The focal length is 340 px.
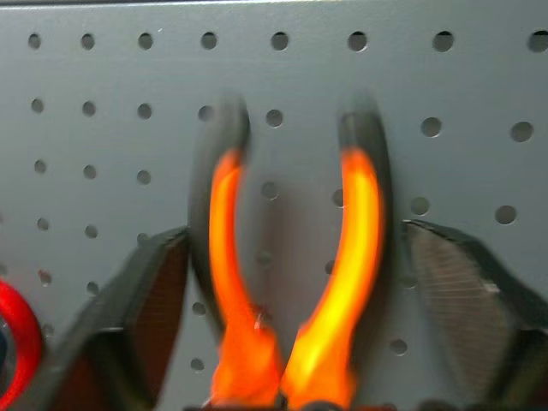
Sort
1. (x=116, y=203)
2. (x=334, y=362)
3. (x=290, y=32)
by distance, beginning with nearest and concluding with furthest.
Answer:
1. (x=334, y=362)
2. (x=290, y=32)
3. (x=116, y=203)

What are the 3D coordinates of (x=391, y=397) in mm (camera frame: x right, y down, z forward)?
(42, 66, 115)

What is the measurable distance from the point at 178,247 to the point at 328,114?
0.062 m

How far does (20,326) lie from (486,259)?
17.1 centimetres

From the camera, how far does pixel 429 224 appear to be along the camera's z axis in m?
0.094

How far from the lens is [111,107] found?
12.3 cm

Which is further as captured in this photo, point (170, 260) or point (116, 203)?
point (116, 203)

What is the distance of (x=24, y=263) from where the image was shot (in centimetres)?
14.3

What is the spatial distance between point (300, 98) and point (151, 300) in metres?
0.075

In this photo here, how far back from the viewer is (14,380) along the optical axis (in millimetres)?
141

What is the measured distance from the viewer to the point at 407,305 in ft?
0.360

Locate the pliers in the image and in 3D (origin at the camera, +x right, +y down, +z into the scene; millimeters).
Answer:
[323,343], at (13, 35, 86)

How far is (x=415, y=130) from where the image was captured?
10.3 cm

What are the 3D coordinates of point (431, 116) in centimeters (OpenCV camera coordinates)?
(4.9, -2.7, 10.2)

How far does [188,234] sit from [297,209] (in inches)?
1.55

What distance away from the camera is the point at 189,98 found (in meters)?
0.116

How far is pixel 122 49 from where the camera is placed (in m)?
0.119

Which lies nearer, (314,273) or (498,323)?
(498,323)
